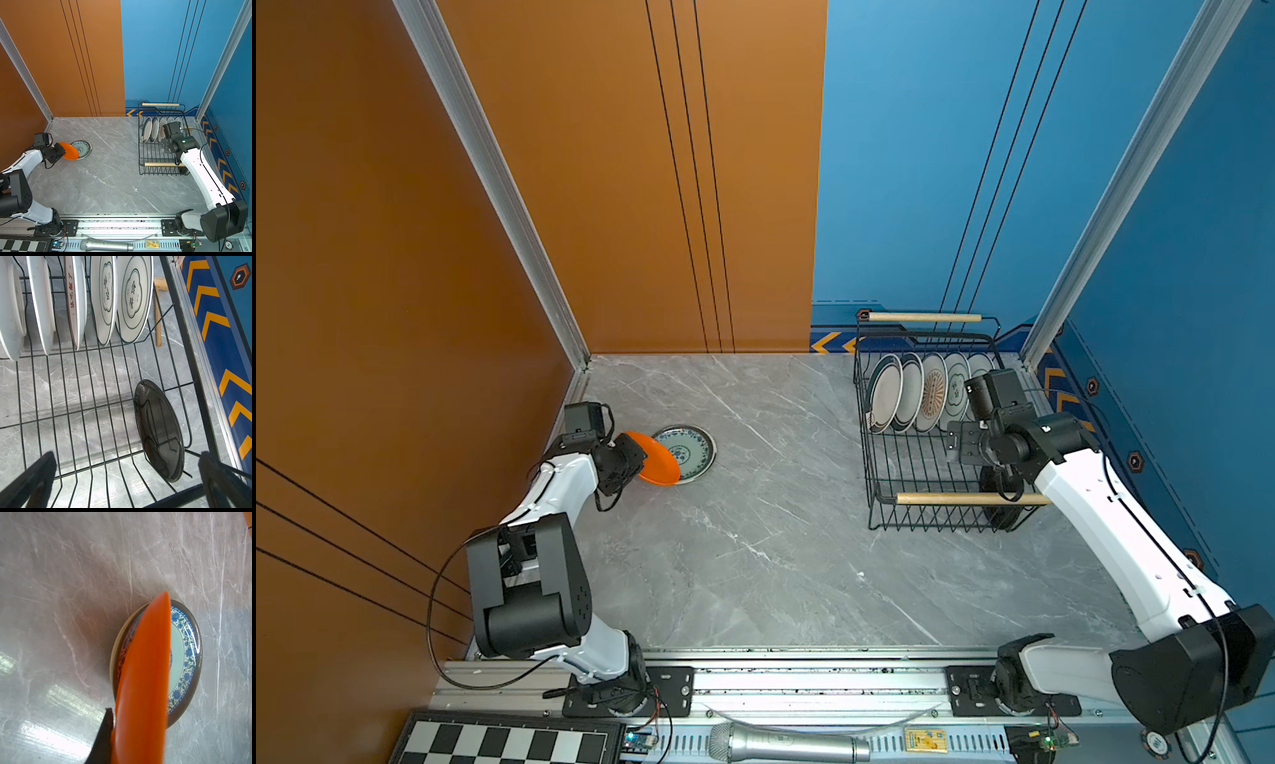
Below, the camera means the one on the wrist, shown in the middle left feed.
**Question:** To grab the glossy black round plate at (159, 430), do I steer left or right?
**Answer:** right

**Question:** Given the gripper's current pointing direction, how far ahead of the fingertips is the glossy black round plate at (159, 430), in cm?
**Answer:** roughly 9.9 cm

